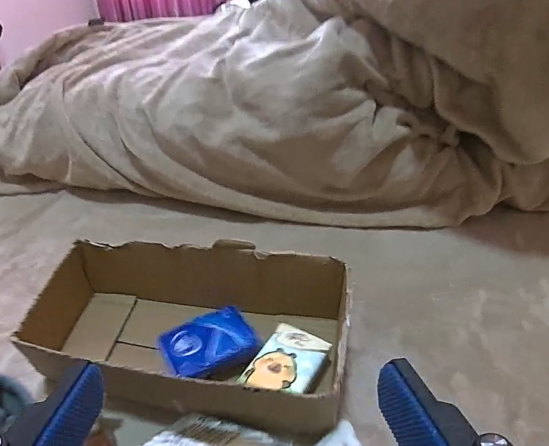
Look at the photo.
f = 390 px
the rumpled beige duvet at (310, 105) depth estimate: 40.9 cm
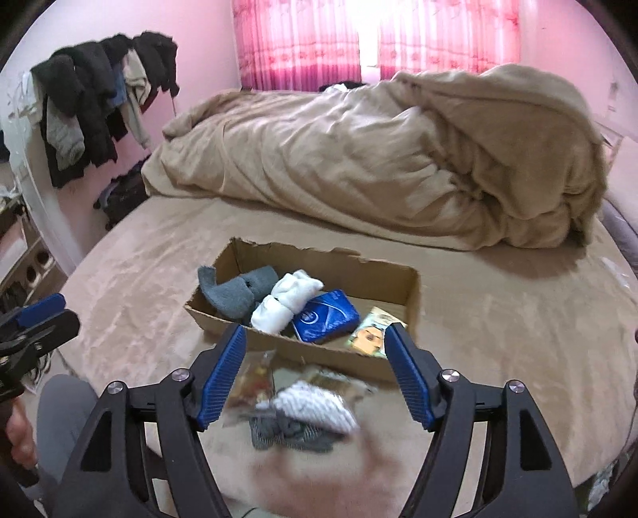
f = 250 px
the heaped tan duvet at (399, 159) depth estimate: 35.7 cm
